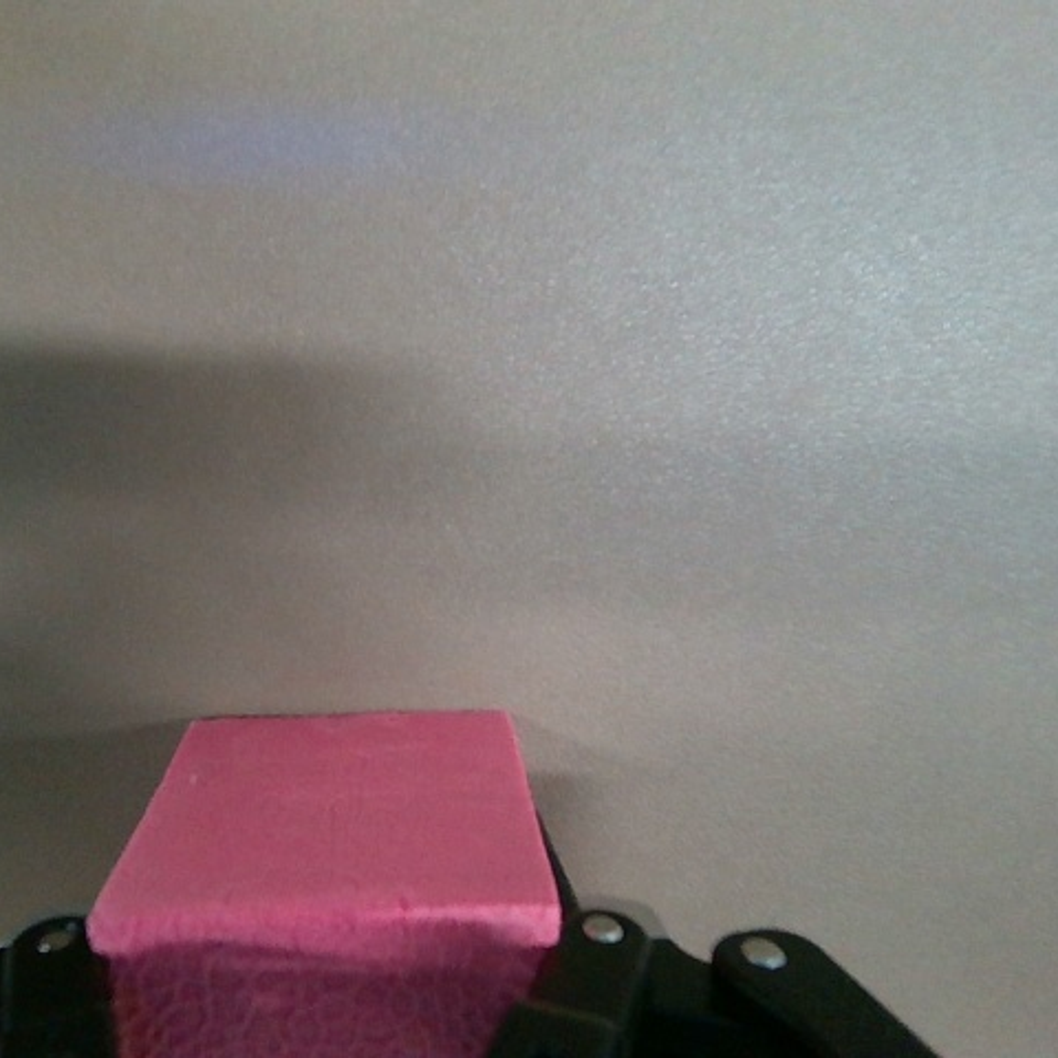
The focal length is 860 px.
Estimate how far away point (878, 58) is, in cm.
13.6
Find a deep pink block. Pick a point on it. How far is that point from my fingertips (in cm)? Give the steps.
Where the fingertips would meet: at (350, 842), depth ≈ 16.4 cm
Deep pink block: at (329, 887), depth ≈ 10.7 cm
Ahead = object depth - fingertip depth = 10.7 - 16.4 = -5.7 cm
Right of the fingertips ≈ 0.1 cm
Down from the fingertips ≈ -1.5 cm
Straight-line distance = sqrt(ahead^2 + right^2 + down^2) = sqrt((-5.7)^2 + 0.1^2 + (-1.5)^2) = 5.9 cm
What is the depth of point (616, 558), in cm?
15.4
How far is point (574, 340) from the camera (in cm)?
14.7
